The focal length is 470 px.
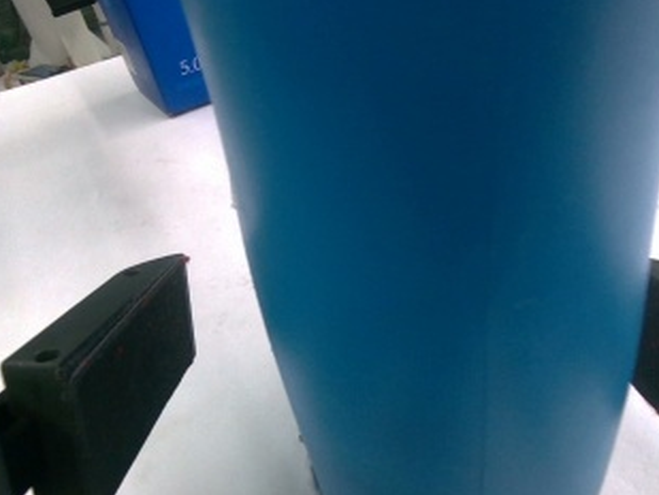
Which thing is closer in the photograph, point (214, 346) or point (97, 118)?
point (214, 346)

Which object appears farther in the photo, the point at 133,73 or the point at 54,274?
the point at 133,73

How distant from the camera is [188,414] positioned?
186mm

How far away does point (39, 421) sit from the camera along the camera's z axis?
0.206ft

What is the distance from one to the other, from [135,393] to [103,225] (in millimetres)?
262

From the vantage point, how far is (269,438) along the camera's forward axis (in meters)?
0.171

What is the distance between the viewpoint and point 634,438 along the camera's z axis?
147 millimetres

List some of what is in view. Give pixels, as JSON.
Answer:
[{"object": "blue bottle", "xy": [459, 203]}]

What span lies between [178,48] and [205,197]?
0.155 m

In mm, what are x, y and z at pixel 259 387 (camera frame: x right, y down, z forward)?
(-28, 56, 189)

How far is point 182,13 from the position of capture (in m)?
0.373

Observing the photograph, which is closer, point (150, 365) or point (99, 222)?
point (150, 365)

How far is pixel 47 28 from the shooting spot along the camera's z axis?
2.142 meters

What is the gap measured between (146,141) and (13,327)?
19.6cm

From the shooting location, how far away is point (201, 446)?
0.174 meters

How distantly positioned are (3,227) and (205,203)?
0.484ft

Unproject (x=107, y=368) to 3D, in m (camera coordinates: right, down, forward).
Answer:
(-0.032, 0.017, 0.068)

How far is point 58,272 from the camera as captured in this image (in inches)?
10.92
